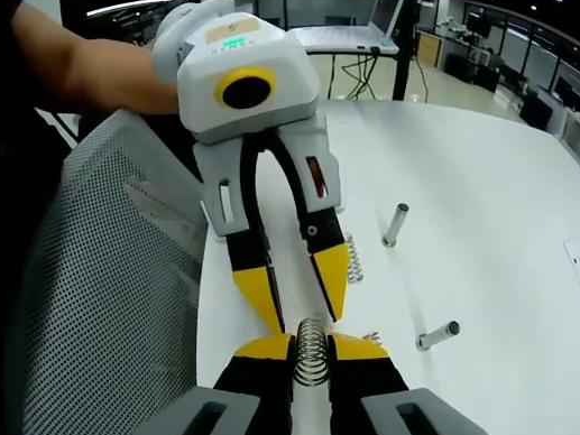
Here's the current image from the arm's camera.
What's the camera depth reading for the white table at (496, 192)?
28.0 cm, roughly.

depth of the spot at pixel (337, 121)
Looks like 42.2 cm.

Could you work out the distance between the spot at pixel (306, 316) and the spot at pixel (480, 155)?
They're about 44.2 cm apart.

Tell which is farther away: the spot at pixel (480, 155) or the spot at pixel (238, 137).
The spot at pixel (480, 155), by depth.

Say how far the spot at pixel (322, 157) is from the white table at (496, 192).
Roughly 35.0 cm in a straight line.

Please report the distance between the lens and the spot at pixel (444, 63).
Close to 309.0 cm.

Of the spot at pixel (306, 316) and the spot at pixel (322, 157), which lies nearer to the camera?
Going with the spot at pixel (322, 157).

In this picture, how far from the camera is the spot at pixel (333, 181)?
The spot at pixel (333, 181) sits about 13.6 cm away.

